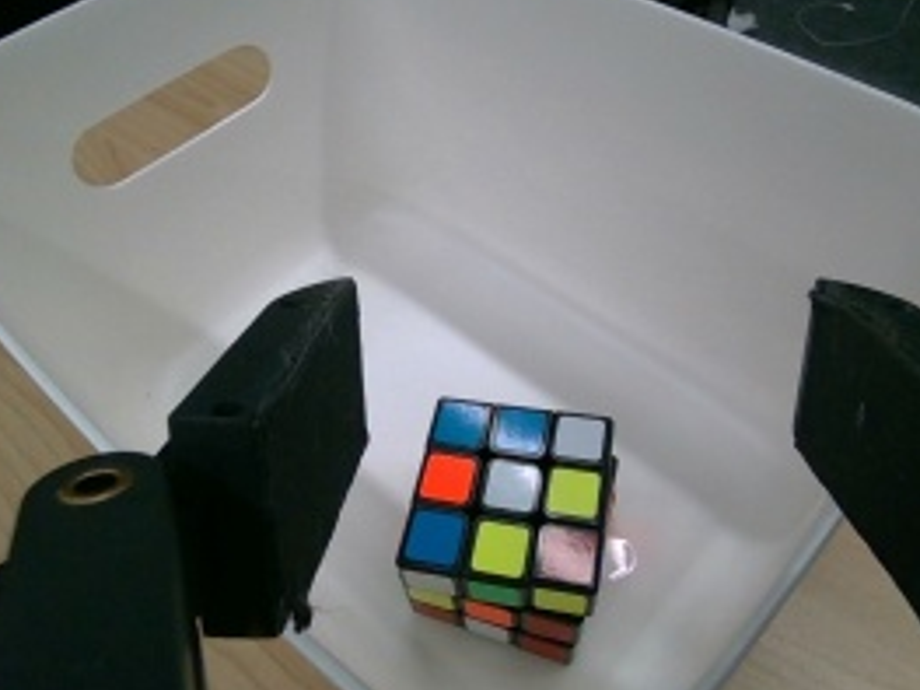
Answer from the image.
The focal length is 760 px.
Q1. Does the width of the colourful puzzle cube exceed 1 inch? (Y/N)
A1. Y.

